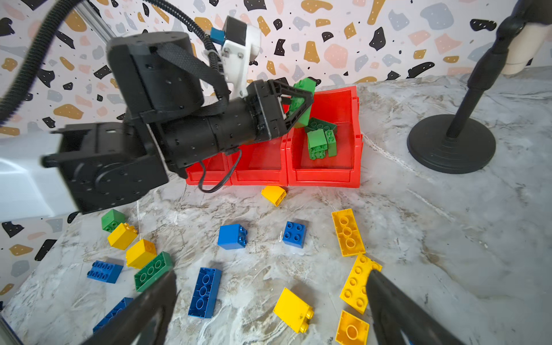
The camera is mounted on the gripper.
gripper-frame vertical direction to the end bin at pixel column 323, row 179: down
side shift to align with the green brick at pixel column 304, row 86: right by 0.052 meters
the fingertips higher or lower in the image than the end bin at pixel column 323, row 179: lower
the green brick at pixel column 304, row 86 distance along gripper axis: 0.245 meters
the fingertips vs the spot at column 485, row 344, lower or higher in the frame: higher
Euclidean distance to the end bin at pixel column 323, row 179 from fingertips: 0.257 meters
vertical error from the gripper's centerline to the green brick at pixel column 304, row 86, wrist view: up by 0.063 meters
